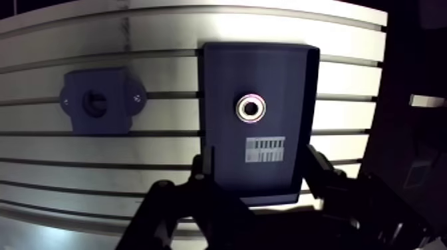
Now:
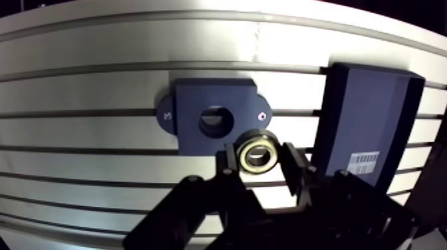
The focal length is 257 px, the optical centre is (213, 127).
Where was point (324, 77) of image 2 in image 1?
[195, 59]
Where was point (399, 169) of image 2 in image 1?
hidden
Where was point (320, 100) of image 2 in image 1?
[195, 81]
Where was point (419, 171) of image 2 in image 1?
[357, 163]
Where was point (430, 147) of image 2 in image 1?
[367, 135]
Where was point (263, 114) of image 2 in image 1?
[138, 97]
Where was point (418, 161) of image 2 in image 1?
[351, 151]
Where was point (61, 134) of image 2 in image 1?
[4, 121]
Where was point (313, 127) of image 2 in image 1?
[194, 109]
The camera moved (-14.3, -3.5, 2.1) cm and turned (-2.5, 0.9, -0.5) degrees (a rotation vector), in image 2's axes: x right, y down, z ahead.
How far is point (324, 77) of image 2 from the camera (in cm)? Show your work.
In image 1: (195, 59)
Lens distortion: too large to triangulate
Depth by eye ≈ 25.4 cm
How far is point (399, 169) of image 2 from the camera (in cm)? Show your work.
In image 1: hidden, so can't triangulate
Depth by eye ≈ 32.8 cm
